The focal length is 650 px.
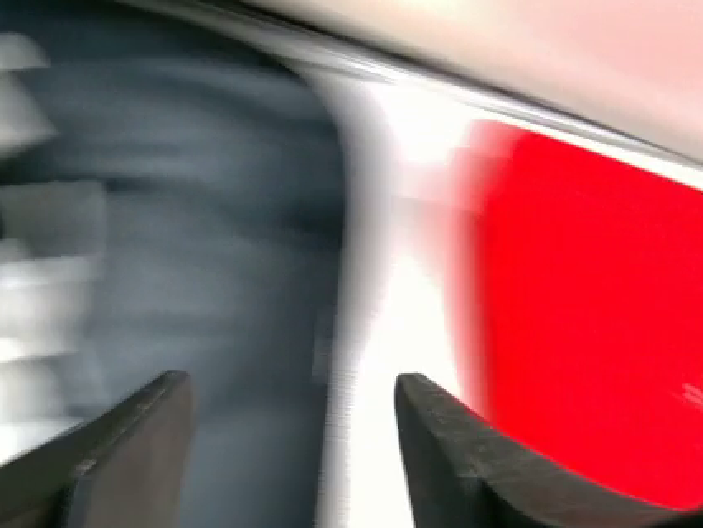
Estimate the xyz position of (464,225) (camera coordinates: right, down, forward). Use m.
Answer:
(0.082, -0.027, 0.479)

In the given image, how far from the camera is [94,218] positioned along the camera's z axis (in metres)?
0.350

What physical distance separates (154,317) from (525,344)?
0.232 meters

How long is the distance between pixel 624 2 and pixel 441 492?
0.456m

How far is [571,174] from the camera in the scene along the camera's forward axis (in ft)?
1.547

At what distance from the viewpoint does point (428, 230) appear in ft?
1.540

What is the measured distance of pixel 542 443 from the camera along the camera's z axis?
1.307 ft

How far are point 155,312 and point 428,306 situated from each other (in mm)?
188

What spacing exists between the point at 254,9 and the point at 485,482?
1.607 feet

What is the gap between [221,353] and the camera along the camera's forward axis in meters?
0.352

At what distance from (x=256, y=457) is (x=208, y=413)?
3.5cm

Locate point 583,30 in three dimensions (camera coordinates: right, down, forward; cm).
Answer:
(16.7, -16.8, 48.8)

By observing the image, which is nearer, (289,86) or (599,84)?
(289,86)

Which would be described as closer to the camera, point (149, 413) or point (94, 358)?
point (149, 413)

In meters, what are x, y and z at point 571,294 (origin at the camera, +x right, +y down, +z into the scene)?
(0.147, 0.021, 0.441)

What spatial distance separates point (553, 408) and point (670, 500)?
105mm

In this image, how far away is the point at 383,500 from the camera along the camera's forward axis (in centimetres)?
39.2

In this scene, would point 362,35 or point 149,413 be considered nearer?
point 149,413

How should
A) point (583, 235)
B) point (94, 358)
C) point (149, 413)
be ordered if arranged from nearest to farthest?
point (149, 413), point (94, 358), point (583, 235)

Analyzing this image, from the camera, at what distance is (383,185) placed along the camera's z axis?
1.544ft

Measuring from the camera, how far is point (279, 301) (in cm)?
36.6

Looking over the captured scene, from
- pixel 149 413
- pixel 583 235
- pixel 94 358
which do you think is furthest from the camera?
pixel 583 235

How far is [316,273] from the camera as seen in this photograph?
368 mm
